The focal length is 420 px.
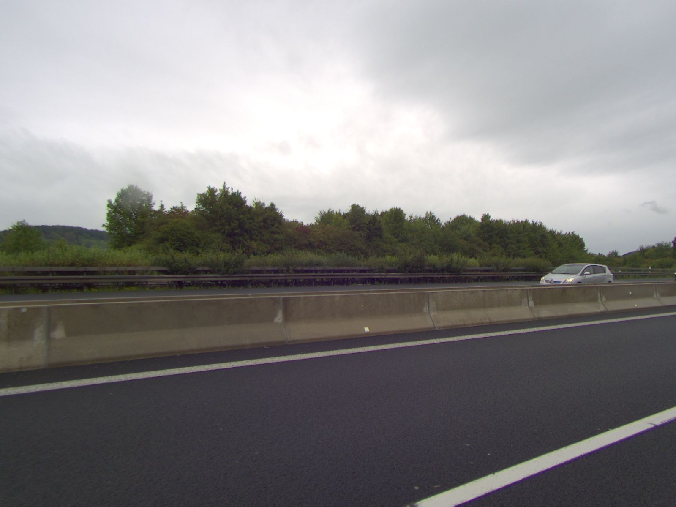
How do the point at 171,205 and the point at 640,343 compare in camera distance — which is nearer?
the point at 640,343

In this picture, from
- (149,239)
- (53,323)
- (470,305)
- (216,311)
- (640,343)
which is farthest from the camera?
(149,239)

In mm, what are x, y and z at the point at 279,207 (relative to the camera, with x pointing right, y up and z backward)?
(-7538, 5734, -53881)

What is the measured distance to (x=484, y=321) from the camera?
32.5 ft

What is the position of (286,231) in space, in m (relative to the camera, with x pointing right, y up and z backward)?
(-6.52, 2.64, -52.81)

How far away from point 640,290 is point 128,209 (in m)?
50.6

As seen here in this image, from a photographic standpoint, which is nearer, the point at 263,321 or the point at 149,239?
the point at 263,321

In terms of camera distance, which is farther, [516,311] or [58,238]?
[58,238]

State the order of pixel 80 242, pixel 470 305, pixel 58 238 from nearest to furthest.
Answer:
pixel 470 305
pixel 80 242
pixel 58 238

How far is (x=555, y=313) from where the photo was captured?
11329mm

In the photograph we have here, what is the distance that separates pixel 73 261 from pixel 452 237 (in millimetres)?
59394

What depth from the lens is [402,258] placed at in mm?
28445

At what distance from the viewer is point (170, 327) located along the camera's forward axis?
21.3 feet

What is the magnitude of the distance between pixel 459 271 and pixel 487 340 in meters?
24.7

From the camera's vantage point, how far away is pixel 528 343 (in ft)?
24.2

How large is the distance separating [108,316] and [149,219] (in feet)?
153

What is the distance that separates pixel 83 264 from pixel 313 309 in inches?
631

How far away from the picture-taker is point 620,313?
11.7 metres

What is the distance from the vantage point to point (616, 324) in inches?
382

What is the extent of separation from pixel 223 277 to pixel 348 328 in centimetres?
1745

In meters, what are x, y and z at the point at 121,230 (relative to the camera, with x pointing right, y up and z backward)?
(-25.16, 2.52, -48.14)

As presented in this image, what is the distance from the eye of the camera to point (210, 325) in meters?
6.76

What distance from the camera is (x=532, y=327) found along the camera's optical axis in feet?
29.4
